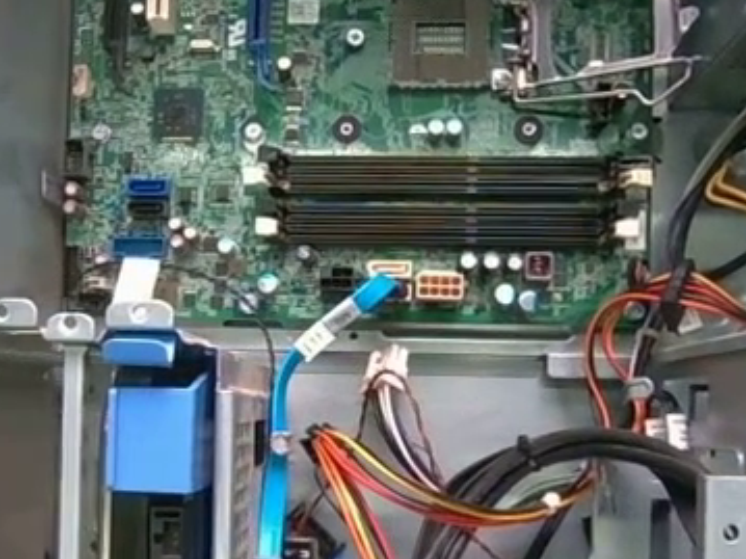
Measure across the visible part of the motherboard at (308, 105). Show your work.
True span ~ 24.2 cm
Edge pixels: (71, 105), (653, 105)
Span in pixels = 653 - 71 = 582 px
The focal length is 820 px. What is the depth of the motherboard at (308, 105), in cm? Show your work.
Depth = focal length * true span / span in pixels = 820 * 24.2 / 582 = 34.1 cm
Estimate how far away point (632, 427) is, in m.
0.310
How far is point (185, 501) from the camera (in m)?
0.208
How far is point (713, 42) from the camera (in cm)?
29.3
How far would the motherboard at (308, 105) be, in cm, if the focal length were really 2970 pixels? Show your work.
Depth = focal length * true span / span in pixels = 2970 * 24.2 / 582 = 123.5 cm
